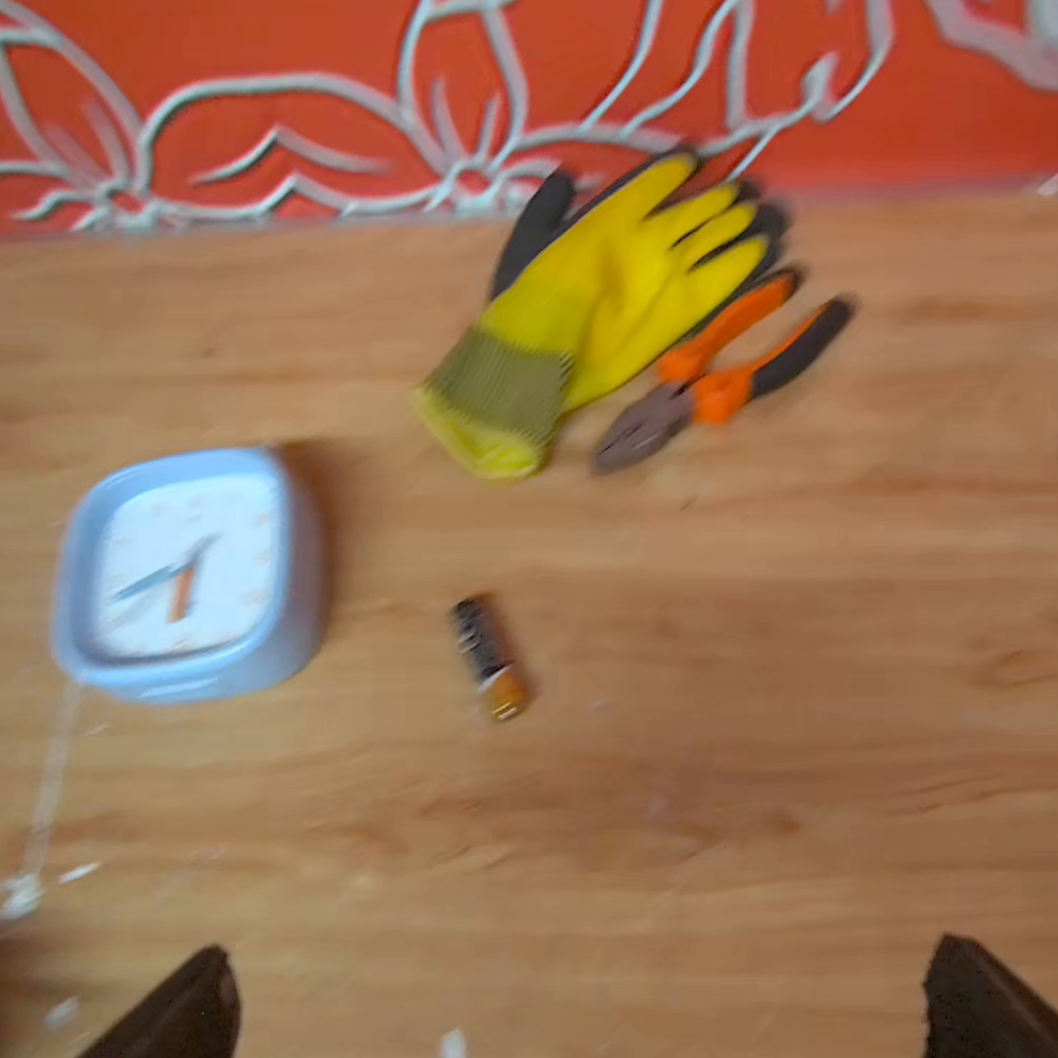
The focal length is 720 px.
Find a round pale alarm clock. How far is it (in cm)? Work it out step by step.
Pixel: (187, 612)
Opposite edges: (183, 455), (190, 701)
Apparent size = √((190 - 183)² + (701 - 455)²) = 246 px
Actual size ≈ 10.0 cm
Distance = focal length · actual size / apparent size = 720 · 10.0 / 246 = 29.3 cm
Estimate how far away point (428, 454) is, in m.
0.36
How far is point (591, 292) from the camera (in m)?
0.38
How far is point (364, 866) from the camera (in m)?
0.26
